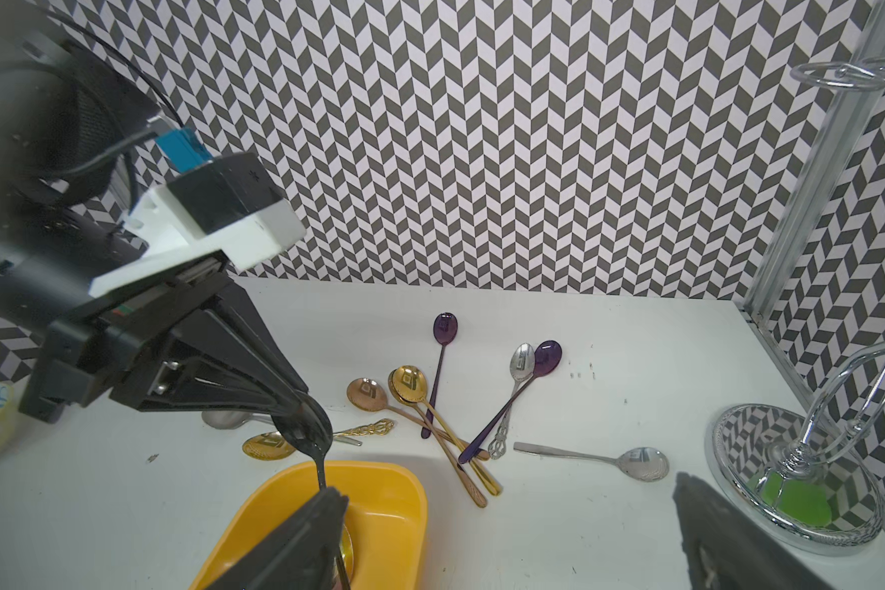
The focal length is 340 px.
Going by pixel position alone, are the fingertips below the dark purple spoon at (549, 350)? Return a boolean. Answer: True.
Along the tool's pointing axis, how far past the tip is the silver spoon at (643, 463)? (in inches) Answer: Approximately 7.9 inches.
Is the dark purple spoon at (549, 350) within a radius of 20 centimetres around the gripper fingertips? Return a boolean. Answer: false
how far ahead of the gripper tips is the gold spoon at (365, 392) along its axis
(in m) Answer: 0.282 metres in the pointing direction.
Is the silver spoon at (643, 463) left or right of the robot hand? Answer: From what I can see, right.
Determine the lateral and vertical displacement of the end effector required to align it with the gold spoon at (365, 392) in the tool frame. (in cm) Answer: It's 15.9 centimetres to the left and 21.0 centimetres down in the gripper's frame.
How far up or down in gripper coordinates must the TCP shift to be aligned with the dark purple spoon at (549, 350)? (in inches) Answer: Move the gripper 7.6 inches down.
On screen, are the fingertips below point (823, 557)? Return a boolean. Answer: False.
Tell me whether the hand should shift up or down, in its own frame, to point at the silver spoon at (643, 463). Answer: It's down in the gripper's frame.
